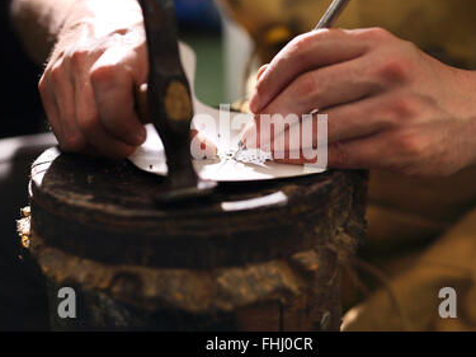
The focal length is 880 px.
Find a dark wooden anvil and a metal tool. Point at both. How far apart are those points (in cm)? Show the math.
Dark wooden anvil: pixel (188, 238), depth ≈ 45.1 cm
Metal tool: pixel (166, 92), depth ≈ 47.1 cm
Gap across the image ≈ 7.7 cm
Depth gap = 47.1 − 45.1 = 2.0 cm
Total distance = √(gap across the image² + depth gap²) = √(7.7² + 2.0²) = 8.0 cm
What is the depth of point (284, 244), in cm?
46.5
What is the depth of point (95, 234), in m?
0.461
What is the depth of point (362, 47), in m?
0.500
